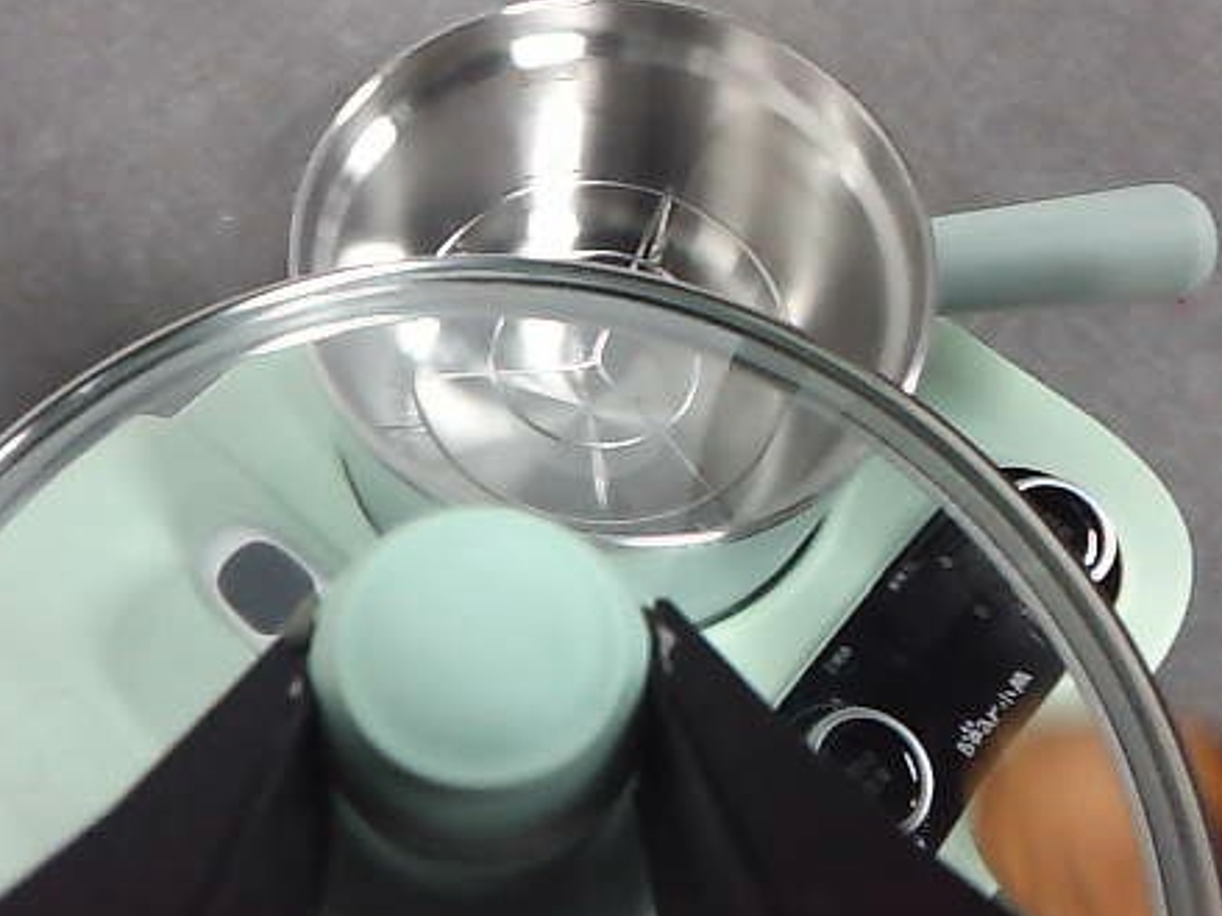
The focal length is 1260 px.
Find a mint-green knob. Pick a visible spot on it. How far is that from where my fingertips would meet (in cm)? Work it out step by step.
Where the fingertips would meet: pixel (493, 653), depth ≈ 12.3 cm
Mint-green knob: pixel (482, 641), depth ≈ 10.8 cm
Forward = object depth - fingertip depth = 10.8 - 12.3 = -1.5 cm
Right of the fingertips ≈ -0.1 cm
Down from the fingertips ≈ -0.5 cm
Distance = √(forward² + right² + down²) = √((-1.5)² + (-0.1)² + (-0.5)²) = 1.6 cm
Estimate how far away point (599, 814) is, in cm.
10.7
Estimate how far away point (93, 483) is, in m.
0.17
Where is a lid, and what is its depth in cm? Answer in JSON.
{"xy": [193, 502], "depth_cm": 17.5}
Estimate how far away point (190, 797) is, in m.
0.09
